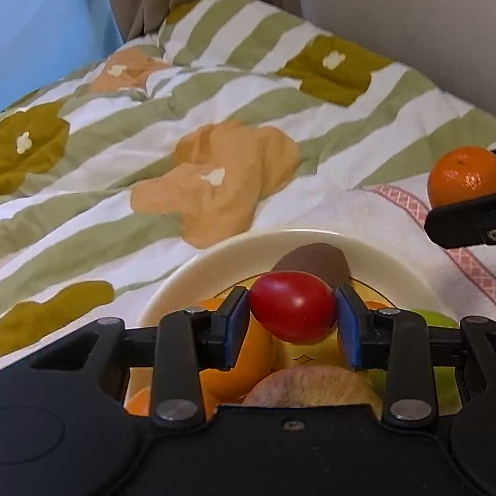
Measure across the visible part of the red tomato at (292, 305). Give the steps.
True span ≈ 2.7 cm
Edge pixels: (292, 271), (292, 343)
Span in pixels = 343 - 271 = 72 px
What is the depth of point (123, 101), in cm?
72.5
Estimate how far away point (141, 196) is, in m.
0.61
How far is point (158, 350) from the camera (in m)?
0.08
